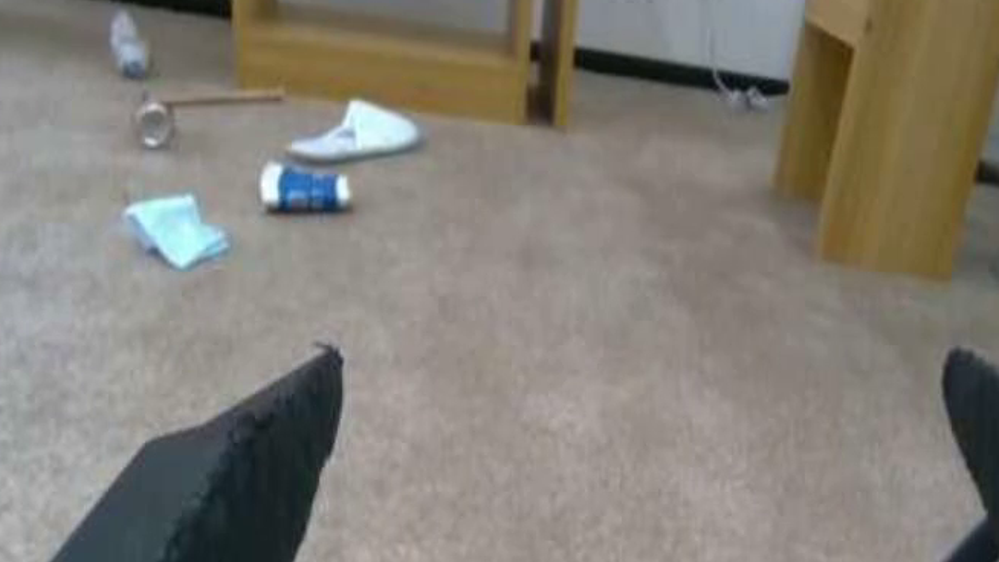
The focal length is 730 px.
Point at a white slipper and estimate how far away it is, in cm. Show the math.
Position in the image: (373, 132)
Edges: (296, 139), (411, 120)
Apparent size = sqrt((411 - 296)^2 + (139 - 120)^2) = 117 px
Real size ≈ 20.0 cm
Distance from the camera = focal length * real size / apparent size = 730 * 20.0 / 117 = 124.8 cm
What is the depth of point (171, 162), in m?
1.090
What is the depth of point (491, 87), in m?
1.513
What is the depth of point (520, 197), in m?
1.205
